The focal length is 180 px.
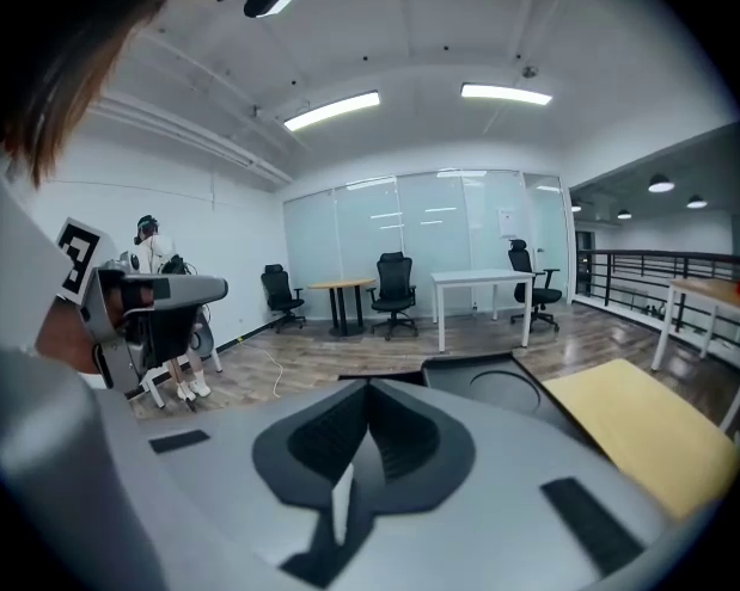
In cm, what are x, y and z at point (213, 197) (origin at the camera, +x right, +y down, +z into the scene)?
(-226.2, -140.2, 192.2)

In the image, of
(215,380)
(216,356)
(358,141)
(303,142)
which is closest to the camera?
(215,380)

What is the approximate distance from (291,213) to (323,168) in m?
1.018

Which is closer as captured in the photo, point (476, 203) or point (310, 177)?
point (476, 203)

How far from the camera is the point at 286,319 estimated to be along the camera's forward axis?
3229 mm

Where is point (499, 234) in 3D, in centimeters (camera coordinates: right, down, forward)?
(201.4, -94.2, 239.4)

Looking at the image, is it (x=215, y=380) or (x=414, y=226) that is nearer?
(x=215, y=380)

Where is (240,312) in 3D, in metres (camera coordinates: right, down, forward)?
(-2.003, 0.269, 2.465)

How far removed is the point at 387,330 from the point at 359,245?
4.729ft

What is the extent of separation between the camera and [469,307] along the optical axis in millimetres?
2653

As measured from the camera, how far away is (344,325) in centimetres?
242.6

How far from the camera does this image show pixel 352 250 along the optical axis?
2.950 meters

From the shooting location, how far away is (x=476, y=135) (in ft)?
7.011

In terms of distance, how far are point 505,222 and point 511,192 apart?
52.7 centimetres

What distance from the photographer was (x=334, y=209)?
9.522 ft

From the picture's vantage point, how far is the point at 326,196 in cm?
289.2

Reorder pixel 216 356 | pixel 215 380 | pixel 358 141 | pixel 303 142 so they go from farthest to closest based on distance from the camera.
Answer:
pixel 358 141 → pixel 303 142 → pixel 216 356 → pixel 215 380

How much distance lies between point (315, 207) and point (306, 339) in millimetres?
2277

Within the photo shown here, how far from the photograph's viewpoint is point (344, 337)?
93.91 inches

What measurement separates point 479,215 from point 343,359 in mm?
2805

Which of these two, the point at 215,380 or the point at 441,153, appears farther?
the point at 441,153

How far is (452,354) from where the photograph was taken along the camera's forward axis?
166.6 cm

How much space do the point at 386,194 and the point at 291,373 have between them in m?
2.817
